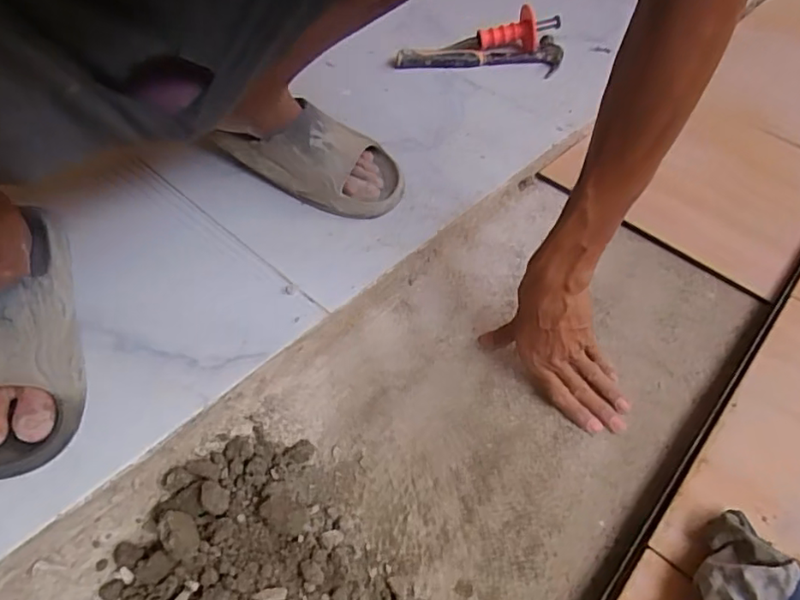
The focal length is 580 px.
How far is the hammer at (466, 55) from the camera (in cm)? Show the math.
Opposite edges: (394, 58), (563, 58)
True size across the line of sight ≈ 28.7 cm
Apparent size = 563 - 394 = 169 px
Distance from the camera = focal length × true size / apparent size = 580 × 28.7 / 169 = 98.5 cm
